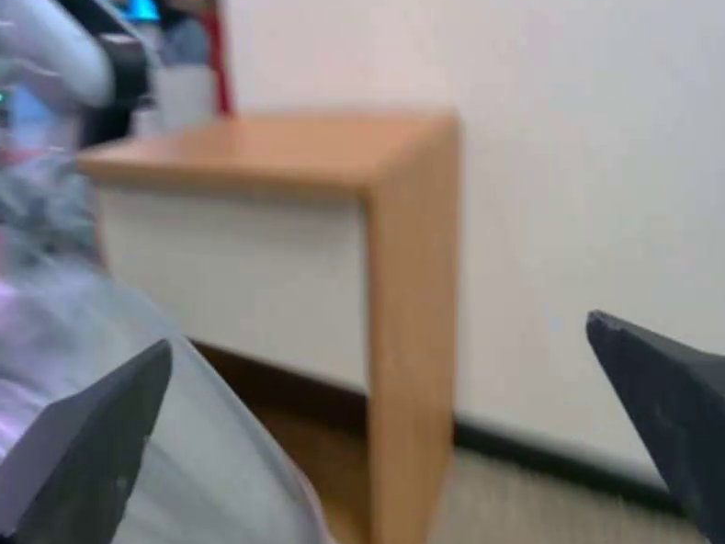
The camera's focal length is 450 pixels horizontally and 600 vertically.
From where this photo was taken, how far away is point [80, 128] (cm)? 145.2 cm
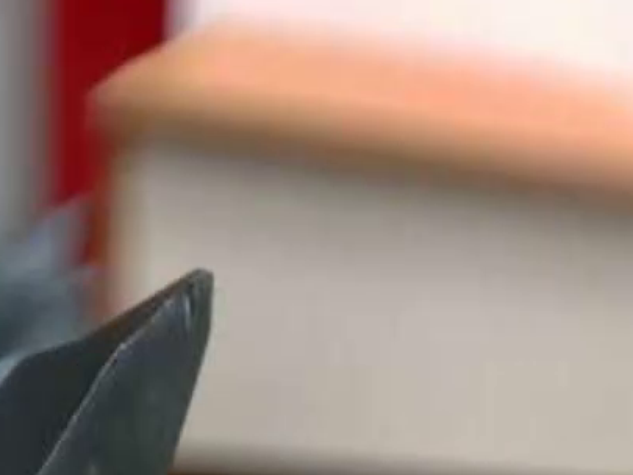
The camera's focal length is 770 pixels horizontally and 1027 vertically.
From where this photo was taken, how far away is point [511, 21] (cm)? 73.6 cm
